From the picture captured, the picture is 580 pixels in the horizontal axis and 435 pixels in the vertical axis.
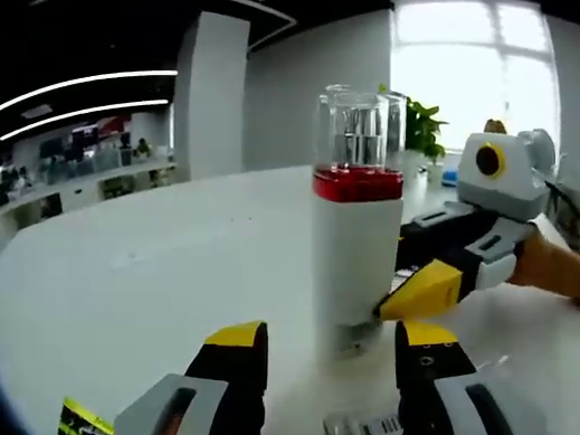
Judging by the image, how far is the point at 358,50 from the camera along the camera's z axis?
1.985 metres

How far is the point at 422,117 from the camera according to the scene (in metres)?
0.704

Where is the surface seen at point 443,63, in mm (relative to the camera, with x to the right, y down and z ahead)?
(1337, -1438, 1487)

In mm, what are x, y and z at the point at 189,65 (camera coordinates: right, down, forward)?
(-1167, -1621, 2033)

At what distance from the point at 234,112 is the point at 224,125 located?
0.647 ft

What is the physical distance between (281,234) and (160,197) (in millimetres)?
478

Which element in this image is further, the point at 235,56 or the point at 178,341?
the point at 235,56

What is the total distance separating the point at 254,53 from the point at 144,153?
2763 mm

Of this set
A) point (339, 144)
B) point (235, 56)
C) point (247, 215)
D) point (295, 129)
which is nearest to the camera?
point (339, 144)

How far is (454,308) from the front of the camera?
0.174 metres

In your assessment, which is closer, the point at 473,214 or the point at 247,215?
the point at 473,214

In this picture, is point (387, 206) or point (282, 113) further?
point (282, 113)

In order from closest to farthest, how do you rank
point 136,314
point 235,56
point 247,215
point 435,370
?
point 435,370, point 136,314, point 247,215, point 235,56

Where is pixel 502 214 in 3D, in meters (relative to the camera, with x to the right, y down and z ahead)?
(0.154, -0.002, 0.122)

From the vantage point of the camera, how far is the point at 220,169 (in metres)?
2.587

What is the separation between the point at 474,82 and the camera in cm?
134.3

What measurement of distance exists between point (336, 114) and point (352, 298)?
0.092m

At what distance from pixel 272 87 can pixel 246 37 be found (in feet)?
2.957

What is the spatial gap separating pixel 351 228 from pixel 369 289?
1.44 inches

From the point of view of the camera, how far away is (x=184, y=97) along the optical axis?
7.177 ft

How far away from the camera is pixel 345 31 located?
2.005m

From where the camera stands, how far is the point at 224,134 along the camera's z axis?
2491 millimetres

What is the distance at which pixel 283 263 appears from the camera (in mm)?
284
